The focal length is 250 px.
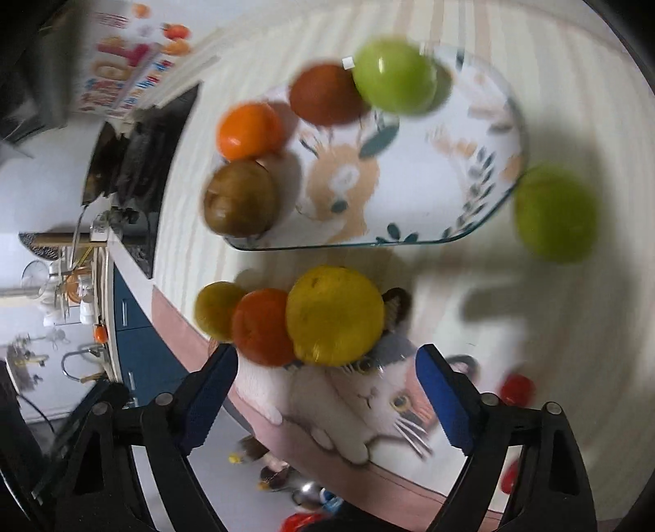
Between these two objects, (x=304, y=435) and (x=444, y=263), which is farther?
(x=304, y=435)

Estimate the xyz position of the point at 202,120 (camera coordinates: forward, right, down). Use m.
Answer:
(0.311, -0.197, -0.253)

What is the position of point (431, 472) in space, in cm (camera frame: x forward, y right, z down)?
(14.9, 8.7, 16.0)

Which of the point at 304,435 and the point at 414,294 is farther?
the point at 304,435

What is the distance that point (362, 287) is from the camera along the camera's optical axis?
0.462ft

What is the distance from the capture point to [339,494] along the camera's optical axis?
0.196 meters

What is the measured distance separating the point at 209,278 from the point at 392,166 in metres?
0.237

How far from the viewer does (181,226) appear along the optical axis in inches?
12.86

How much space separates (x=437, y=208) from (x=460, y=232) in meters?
0.028

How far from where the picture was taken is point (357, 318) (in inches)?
5.33

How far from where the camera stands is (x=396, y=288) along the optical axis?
0.555ft

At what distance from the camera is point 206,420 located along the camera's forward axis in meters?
0.076

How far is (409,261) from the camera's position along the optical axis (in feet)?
0.537

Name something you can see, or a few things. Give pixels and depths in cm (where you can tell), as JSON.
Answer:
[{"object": "black gas stove", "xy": [135, 163], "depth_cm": 44.3}, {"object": "green fruit", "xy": [555, 213]}, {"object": "patterned glass tray", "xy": [463, 135]}, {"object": "cat-print mat", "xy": [369, 401], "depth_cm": 18.0}, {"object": "yellow fruit", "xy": [219, 311], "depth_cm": 20.6}, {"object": "brown apple", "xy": [242, 204], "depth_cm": 17.0}]

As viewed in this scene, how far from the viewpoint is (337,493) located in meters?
0.197

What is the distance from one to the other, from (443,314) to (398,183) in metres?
0.091

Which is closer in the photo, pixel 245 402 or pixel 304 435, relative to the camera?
pixel 304 435

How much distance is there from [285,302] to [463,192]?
0.143 metres
